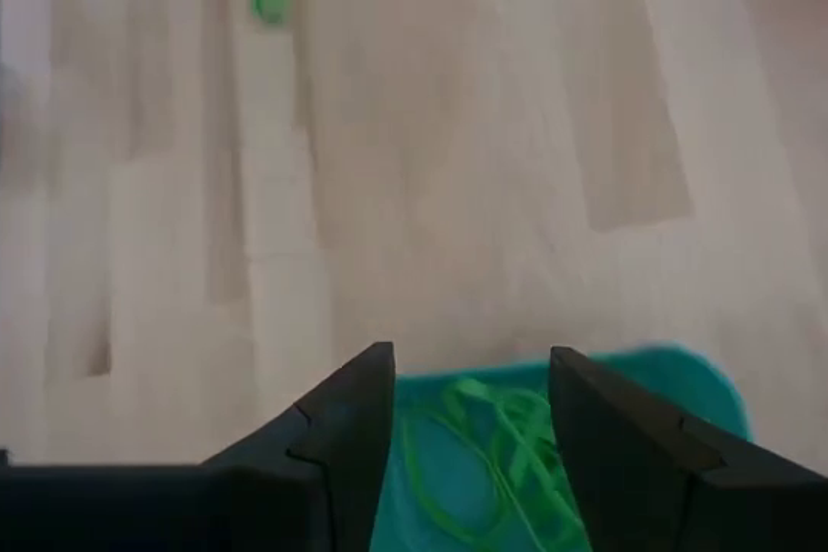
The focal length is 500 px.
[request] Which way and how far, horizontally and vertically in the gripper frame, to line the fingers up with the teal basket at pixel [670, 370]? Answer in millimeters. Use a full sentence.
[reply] The in-plane displacement from the gripper axis to the teal basket at pixel [670, 370] amounts to 80 mm to the right and 43 mm down.
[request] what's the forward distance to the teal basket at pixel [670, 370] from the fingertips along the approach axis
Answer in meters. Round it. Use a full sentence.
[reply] Counting only the direction the gripper points, the teal basket at pixel [670, 370] is ahead of the jaw tips by 0.07 m.
